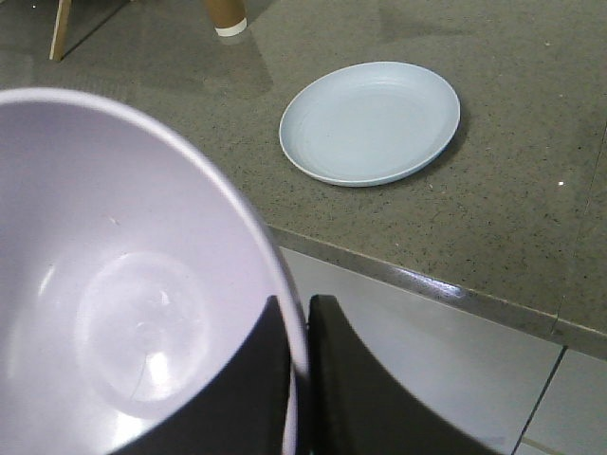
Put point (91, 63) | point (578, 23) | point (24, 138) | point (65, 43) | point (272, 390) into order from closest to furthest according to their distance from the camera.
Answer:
point (272, 390) → point (24, 138) → point (578, 23) → point (91, 63) → point (65, 43)

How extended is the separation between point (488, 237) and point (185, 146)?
42.7 cm

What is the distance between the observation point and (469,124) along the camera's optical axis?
1.927 ft

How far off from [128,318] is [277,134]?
518 millimetres

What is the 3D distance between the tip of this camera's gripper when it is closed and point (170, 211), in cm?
5.7

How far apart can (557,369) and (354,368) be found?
504 mm

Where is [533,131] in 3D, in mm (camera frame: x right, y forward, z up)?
(273, 558, 95)

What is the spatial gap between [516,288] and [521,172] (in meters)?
0.15

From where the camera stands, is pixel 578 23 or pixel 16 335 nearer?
pixel 16 335

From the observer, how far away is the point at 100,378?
0.16 m

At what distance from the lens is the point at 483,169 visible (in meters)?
0.54

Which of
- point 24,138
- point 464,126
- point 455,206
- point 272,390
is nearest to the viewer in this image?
point 272,390

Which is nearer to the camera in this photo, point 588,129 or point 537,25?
point 588,129

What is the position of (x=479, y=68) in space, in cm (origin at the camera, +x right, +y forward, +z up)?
(24.5, 65.1, 19.7)

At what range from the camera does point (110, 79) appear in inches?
33.95

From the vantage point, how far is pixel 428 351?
62.0 cm

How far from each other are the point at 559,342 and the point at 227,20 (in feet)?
2.35

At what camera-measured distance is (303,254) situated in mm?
572

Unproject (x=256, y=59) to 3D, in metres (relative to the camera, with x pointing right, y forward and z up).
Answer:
(-0.076, 0.799, 0.258)

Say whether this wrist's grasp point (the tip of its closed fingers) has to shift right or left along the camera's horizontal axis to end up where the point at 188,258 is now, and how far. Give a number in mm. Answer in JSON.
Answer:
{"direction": "left", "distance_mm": 37}

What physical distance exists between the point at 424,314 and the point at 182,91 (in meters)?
0.52

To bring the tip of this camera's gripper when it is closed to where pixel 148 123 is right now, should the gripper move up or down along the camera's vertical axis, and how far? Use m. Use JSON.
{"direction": "up", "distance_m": 0.051}

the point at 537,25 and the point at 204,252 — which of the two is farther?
the point at 537,25

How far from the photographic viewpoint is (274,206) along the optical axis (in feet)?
1.87

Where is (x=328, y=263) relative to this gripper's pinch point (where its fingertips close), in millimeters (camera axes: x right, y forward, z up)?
(32, 435, -32)

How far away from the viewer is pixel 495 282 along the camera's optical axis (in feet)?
1.47

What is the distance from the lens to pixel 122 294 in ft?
0.53
